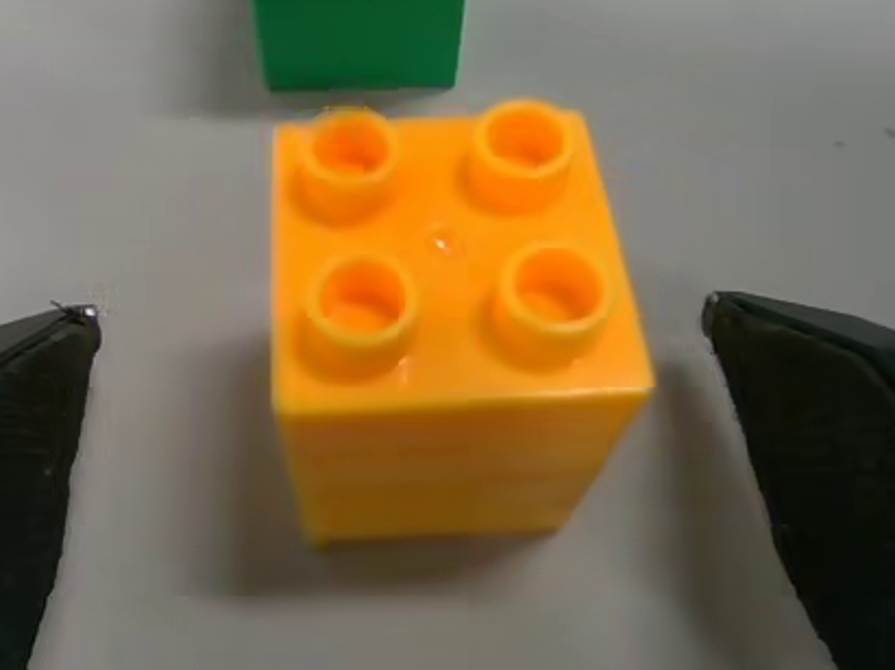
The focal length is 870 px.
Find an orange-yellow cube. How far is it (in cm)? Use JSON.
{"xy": [462, 370], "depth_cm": 7.4}
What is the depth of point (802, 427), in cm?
8.1
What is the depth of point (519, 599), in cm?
9.2
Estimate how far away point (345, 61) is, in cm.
13.0
